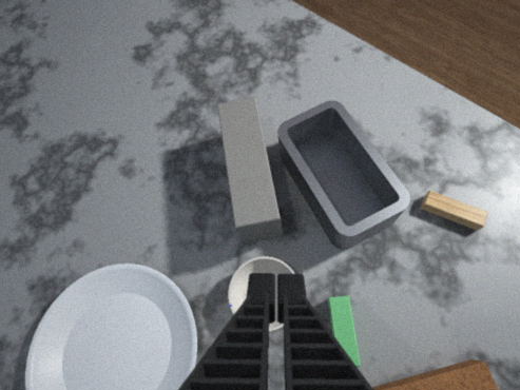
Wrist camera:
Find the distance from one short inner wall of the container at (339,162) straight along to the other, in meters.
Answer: 0.105
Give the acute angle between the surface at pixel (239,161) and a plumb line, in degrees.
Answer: 90
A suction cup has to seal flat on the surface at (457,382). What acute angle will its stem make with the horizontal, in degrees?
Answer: 90
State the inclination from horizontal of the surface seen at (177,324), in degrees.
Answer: 21
